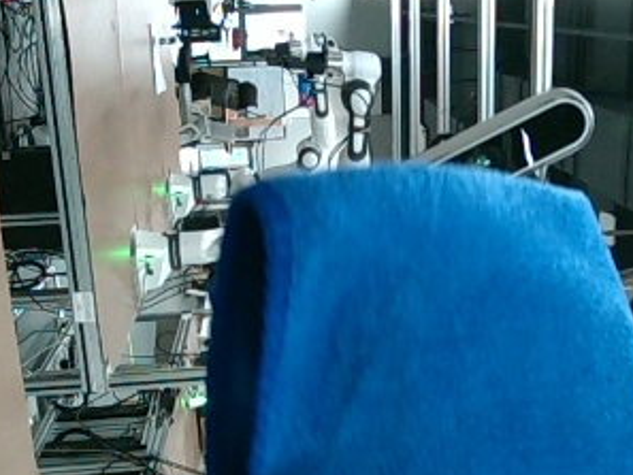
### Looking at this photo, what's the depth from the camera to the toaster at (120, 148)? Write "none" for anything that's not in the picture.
none

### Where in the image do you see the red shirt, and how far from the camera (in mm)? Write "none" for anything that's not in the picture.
none

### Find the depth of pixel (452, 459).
173 mm

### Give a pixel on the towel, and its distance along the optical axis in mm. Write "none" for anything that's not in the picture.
(437, 373), 176 mm

